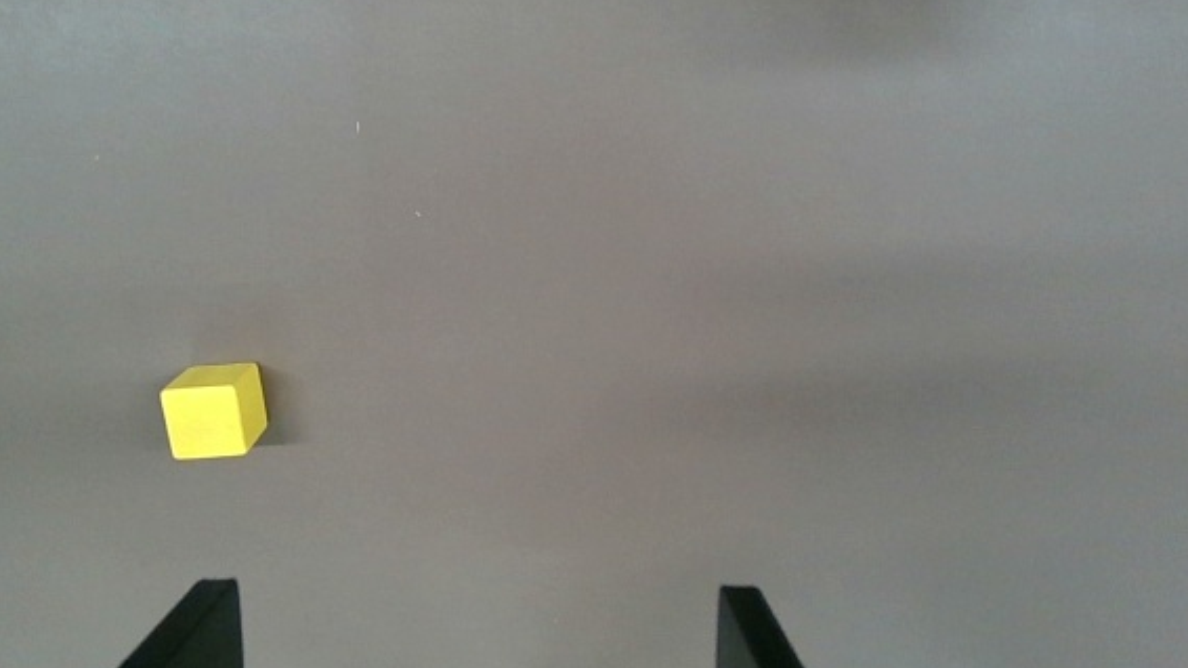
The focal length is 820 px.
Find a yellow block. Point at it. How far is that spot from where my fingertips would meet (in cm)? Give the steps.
Where the fingertips would meet: pixel (486, 605), depth ~ 16.4 cm
Yellow block: pixel (215, 416), depth ~ 51.5 cm
Ahead = object depth - fingertip depth = 51.5 - 16.4 = 35.1 cm
Right of the fingertips ~ -19.6 cm
Down from the fingertips ~ 0.8 cm
Total distance = sqrt(ahead**2 + right**2 + down**2) = sqrt(35.1**2 + (-19.6)**2 + 0.8**2) = 40.2 cm
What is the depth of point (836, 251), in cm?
54.9
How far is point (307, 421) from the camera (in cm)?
57.4
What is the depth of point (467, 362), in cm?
56.5
